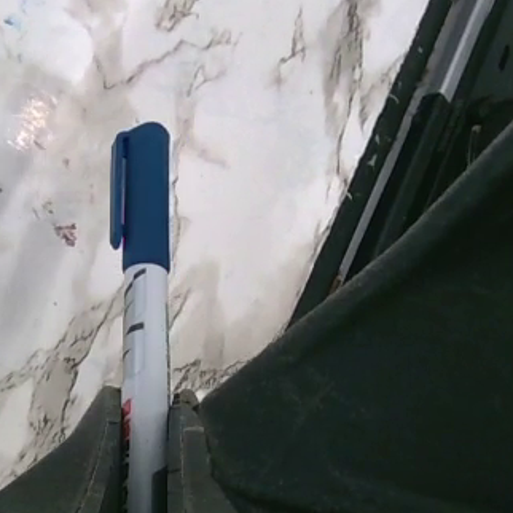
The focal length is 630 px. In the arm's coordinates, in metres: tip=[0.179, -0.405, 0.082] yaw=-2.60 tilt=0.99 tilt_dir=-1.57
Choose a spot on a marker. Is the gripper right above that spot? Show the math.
Marker: at (139, 163)
Spot straight below the gripper: (35, 373)
Offset right in the image ~ 0.002 m
Offset up in the image ~ 0.058 m
Image right, in the arm's axes = (cos(yaw), sin(yaw)) = (cos(-2.60), sin(-2.60)) = (-0.857, -0.516)
Image up, in the arm's axes = (-sin(yaw), cos(yaw)) = (0.516, -0.857)
Move = offset right * image right + offset up * image up = 0.002 * (-0.857, -0.516) + 0.058 * (0.516, -0.857) = (0.028, -0.051) m
Goal = tip + move = (0.179, -0.405) + (0.028, -0.051) = (0.207, -0.456) m
Distance to move = sqrt(0.028**2 + (-0.051)**2) = 0.058 m
Lined up (within 0.02 m)? 0.058 >= 0.02, so no
